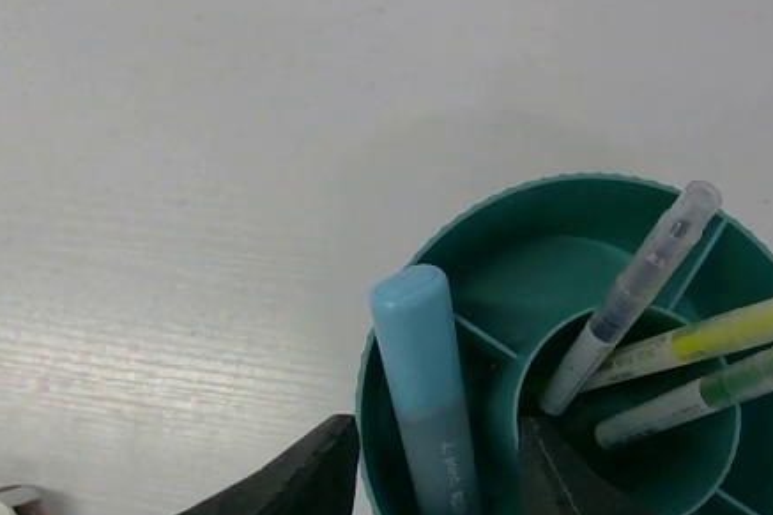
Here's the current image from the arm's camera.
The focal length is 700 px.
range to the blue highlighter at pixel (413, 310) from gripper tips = 4 cm
